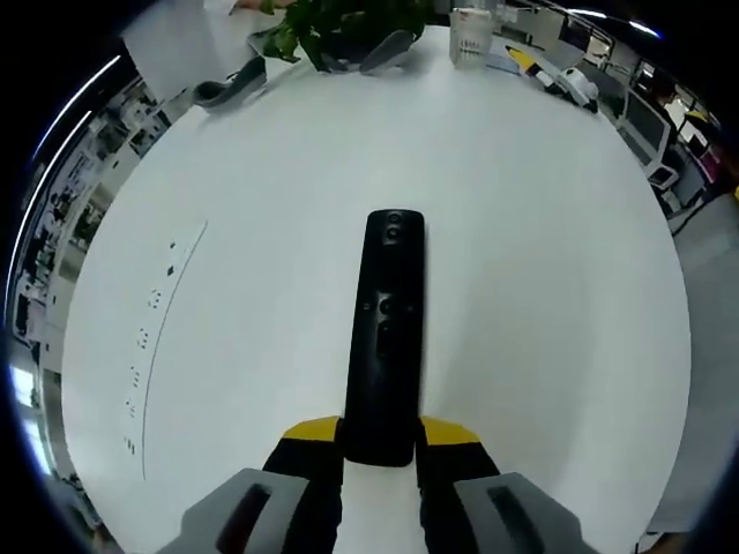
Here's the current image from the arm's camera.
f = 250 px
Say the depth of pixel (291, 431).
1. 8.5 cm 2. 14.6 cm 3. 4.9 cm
1

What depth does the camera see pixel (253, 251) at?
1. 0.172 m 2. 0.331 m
1

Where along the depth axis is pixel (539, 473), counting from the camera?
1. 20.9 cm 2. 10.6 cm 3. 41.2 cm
2

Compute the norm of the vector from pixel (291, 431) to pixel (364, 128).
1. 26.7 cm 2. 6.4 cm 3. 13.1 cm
1

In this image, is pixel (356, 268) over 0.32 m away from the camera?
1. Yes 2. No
2

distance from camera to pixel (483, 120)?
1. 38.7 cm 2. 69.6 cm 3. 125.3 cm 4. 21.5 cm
4

